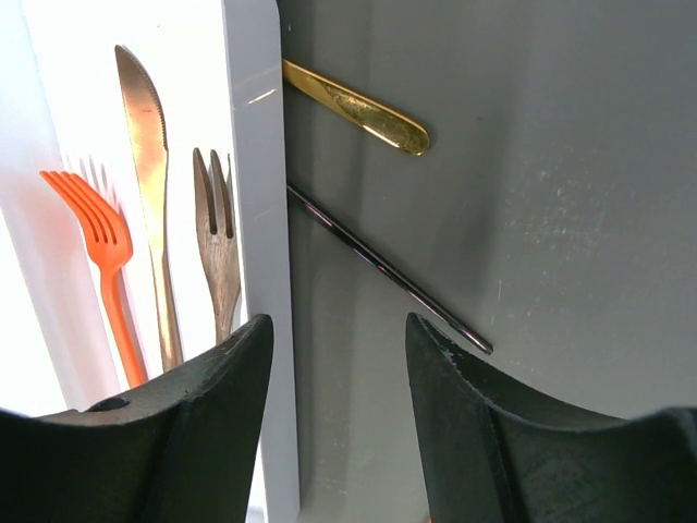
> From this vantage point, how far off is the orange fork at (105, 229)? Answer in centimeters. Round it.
About 18 centimeters.
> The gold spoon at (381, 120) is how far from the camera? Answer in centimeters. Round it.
About 14 centimeters.
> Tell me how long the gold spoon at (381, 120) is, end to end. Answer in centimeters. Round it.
About 6 centimeters.
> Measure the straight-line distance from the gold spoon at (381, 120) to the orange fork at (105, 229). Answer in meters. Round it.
About 0.13 meters.
